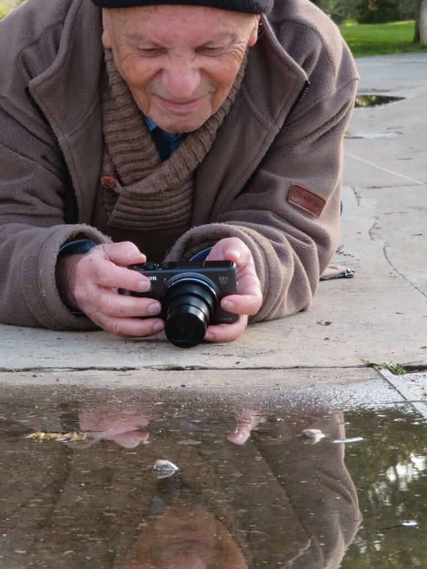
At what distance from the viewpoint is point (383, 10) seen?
48.5 metres

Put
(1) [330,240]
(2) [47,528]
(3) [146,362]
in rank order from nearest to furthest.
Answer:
(2) [47,528], (3) [146,362], (1) [330,240]

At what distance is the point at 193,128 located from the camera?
3.34 metres

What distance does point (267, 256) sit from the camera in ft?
10.9

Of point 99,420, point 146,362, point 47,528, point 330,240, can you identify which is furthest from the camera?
point 330,240

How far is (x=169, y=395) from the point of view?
279 centimetres

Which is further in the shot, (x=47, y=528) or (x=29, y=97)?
(x=29, y=97)

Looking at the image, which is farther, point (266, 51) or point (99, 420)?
point (266, 51)

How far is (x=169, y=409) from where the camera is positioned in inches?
105

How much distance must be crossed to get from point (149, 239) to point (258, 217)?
0.40 metres

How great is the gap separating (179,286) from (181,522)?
1.12m

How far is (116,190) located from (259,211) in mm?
427

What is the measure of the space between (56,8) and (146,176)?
0.56 meters

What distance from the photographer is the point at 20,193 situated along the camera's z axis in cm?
344

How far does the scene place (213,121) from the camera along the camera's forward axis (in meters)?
3.43

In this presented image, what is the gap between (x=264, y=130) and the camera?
3506mm

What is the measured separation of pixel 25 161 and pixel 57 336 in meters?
0.52

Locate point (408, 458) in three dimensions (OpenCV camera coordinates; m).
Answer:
(0.38, 0.34, 2.35)

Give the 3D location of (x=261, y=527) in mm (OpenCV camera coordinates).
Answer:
(79, 403, 1965)

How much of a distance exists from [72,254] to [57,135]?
15.3 inches

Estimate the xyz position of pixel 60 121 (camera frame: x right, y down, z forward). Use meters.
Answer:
(-0.44, -0.47, 3.41)

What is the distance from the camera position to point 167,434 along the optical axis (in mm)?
2478

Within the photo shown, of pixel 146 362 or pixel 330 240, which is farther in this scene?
pixel 330 240
